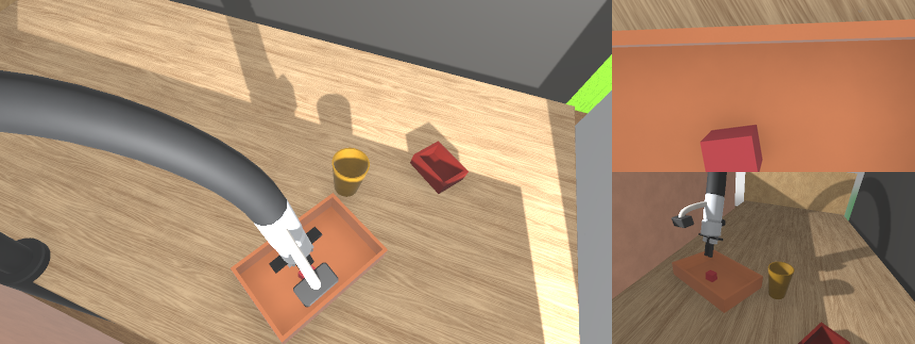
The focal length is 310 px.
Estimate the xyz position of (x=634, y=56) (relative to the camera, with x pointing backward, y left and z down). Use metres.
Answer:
(-0.183, 0.078, -0.018)

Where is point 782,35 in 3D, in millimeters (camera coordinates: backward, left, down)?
(-134, -8, -21)

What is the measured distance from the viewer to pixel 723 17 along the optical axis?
0.179 meters

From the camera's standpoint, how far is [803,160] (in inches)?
7.13

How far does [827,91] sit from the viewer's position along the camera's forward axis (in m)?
0.176

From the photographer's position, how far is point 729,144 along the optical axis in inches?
6.22

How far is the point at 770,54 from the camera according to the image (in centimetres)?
17.6

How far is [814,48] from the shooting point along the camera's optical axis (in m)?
0.174

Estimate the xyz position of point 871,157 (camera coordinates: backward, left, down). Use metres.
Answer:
(-0.178, -0.059, 0.040)

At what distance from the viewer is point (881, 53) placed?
0.562ft

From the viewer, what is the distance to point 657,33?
0.454 feet

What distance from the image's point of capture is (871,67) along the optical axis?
173 mm
